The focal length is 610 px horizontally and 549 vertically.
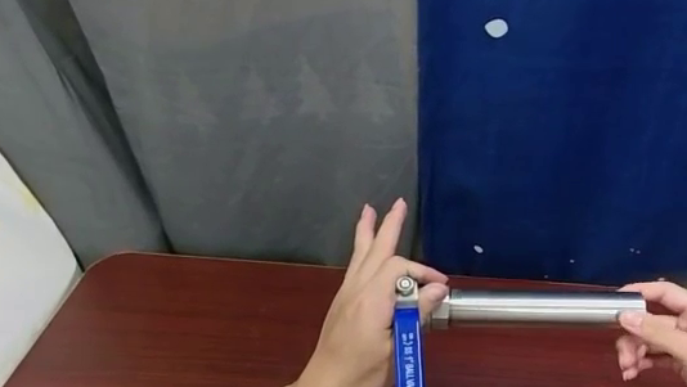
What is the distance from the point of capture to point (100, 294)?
2.340 ft

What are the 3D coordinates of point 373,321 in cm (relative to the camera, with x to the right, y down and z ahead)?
(1.9, 9.3, 39.1)

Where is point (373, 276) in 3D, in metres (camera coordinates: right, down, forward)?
(0.020, 0.063, 0.414)

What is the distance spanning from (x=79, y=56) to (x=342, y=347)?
0.509m

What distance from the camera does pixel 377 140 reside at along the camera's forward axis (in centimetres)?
60.7

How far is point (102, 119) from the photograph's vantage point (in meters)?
0.712

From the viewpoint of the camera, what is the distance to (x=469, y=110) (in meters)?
0.565

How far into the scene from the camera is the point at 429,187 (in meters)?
0.630

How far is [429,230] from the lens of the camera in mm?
671

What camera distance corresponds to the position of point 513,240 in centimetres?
66.3

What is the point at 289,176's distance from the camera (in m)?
0.690

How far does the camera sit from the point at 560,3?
493 millimetres

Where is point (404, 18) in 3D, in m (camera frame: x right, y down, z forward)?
(0.052, -0.160, 0.528)
